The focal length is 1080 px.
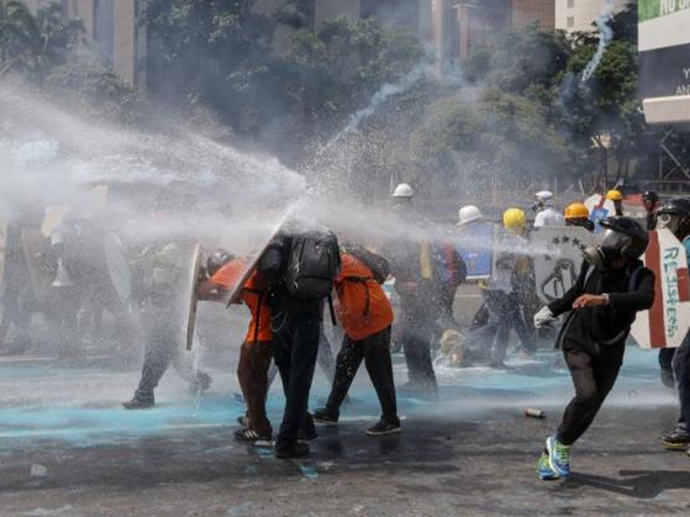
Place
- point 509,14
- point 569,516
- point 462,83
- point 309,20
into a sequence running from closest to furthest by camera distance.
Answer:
point 569,516 < point 462,83 < point 309,20 < point 509,14

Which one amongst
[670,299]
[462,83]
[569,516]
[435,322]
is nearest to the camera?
[569,516]

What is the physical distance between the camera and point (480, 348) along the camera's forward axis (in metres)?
10.3

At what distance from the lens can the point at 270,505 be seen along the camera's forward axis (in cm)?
534

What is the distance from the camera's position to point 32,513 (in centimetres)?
517

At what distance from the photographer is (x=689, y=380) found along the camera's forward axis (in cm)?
659

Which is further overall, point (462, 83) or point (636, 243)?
point (462, 83)

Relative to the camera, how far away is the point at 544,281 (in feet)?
31.9

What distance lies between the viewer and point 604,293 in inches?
231

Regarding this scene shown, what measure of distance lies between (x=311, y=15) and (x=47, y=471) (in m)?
60.7

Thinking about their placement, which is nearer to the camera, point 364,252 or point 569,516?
point 569,516

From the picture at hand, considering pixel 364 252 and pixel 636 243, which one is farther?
pixel 364 252

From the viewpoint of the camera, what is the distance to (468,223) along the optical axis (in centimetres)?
1014

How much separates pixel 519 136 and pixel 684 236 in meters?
29.0

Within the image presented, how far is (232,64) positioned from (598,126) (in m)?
16.3

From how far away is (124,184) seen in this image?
457 inches

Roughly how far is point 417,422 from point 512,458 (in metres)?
1.20

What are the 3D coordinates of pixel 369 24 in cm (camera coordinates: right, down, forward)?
(96, -910, 4185)

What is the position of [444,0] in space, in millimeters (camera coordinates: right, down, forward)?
(4836, -12477, 52117)

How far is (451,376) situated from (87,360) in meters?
3.55

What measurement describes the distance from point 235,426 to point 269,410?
717 millimetres

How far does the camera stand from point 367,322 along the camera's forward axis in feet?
23.6

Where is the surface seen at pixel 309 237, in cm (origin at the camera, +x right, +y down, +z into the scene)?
(-21, -12, 637)
